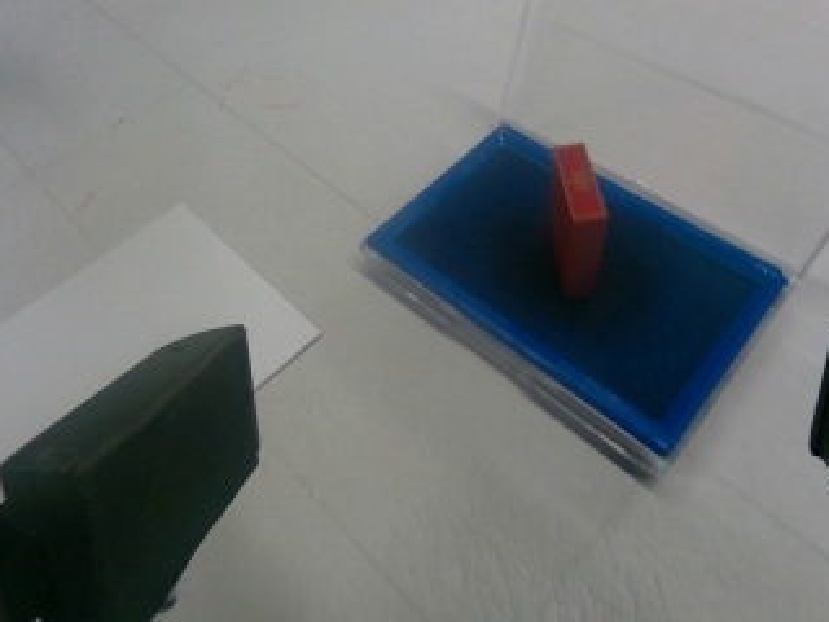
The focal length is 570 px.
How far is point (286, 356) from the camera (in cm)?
21.2
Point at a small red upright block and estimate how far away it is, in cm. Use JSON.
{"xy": [576, 218], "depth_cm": 16.4}
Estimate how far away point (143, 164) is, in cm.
27.4
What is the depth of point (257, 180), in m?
0.26
